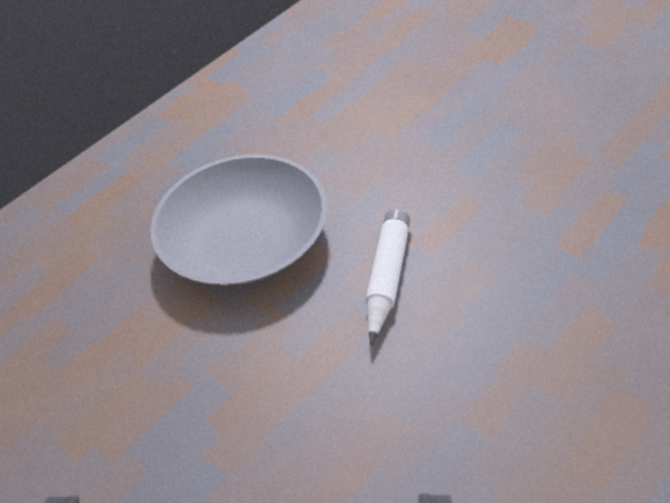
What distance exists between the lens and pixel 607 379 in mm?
326

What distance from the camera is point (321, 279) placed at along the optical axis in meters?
0.38

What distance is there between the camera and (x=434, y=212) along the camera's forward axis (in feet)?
1.34

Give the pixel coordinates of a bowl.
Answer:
[239,219]

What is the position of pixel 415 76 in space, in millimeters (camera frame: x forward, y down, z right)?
(498, -125, 57)

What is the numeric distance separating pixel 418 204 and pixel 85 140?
0.63m

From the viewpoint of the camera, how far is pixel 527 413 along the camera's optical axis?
0.32m

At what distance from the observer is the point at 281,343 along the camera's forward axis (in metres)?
0.36

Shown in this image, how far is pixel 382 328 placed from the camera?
0.36 metres

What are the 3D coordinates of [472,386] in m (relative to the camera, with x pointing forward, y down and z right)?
(0.330, 0.064, 0.065)

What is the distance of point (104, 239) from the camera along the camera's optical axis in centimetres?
42.1

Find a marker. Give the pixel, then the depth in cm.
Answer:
(386, 269), 36.4 cm

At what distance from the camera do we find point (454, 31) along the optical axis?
1.738 feet

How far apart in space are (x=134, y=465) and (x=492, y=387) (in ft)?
0.56

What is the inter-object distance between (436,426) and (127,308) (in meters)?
0.18
